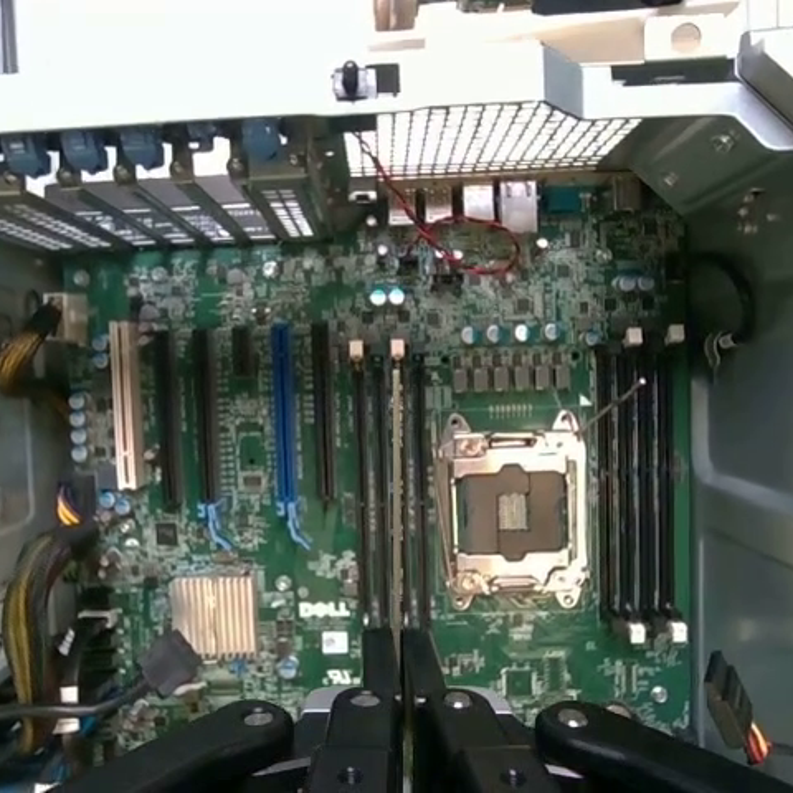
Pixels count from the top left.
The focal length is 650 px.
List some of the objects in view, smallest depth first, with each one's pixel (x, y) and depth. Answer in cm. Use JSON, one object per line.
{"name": "black cable connector", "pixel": [729, 704], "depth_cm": 19.8}
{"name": "black yellow cable bundle", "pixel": [30, 650], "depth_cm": 27.0}
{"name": "black cable connector", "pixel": [81, 537], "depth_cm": 28.5}
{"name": "black cable connector", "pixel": [47, 319], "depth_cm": 28.8}
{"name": "black cable connector", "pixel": [172, 663], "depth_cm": 29.1}
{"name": "red wire", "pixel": [423, 228], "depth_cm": 33.0}
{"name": "silver CPU socket", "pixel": [514, 508], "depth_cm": 33.6}
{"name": "green motherboard", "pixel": [258, 432], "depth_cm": 34.3}

